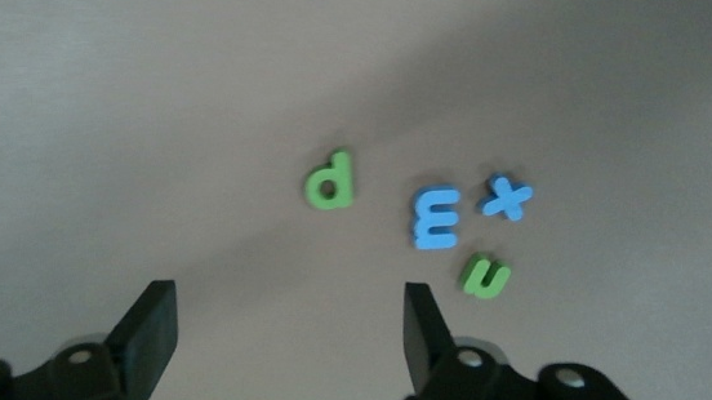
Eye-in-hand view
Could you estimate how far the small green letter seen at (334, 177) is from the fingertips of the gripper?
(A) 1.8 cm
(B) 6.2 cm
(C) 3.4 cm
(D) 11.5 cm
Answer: (D) 11.5 cm
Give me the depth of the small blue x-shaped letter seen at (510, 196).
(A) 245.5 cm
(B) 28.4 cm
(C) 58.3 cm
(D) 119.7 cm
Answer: (B) 28.4 cm
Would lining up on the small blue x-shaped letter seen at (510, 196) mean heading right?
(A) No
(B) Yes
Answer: (B) Yes
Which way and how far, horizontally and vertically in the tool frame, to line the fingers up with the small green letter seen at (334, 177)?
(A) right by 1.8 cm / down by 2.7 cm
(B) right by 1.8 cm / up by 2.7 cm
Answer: (B) right by 1.8 cm / up by 2.7 cm
